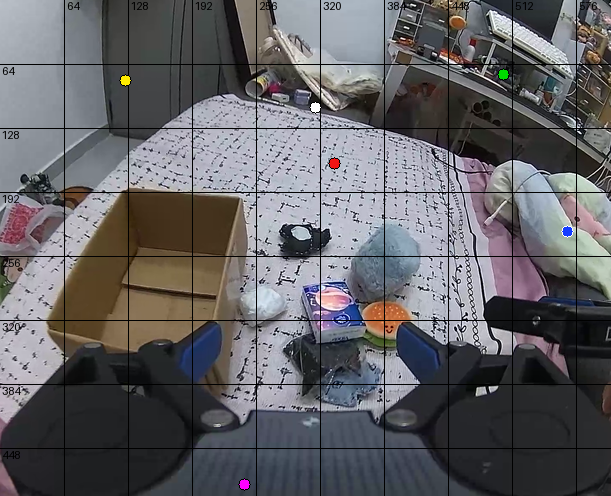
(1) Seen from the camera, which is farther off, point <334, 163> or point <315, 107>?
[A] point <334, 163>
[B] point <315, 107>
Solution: [B] point <315, 107>
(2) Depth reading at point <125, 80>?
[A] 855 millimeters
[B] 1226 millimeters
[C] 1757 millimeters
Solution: [B] 1226 millimeters
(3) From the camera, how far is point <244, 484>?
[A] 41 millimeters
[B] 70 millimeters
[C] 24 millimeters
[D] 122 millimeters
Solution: [A] 41 millimeters
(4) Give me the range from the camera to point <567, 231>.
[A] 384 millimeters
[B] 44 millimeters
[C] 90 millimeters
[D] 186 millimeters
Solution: [A] 384 millimeters
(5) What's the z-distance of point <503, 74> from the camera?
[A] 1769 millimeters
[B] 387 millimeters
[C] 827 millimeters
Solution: [C] 827 millimeters
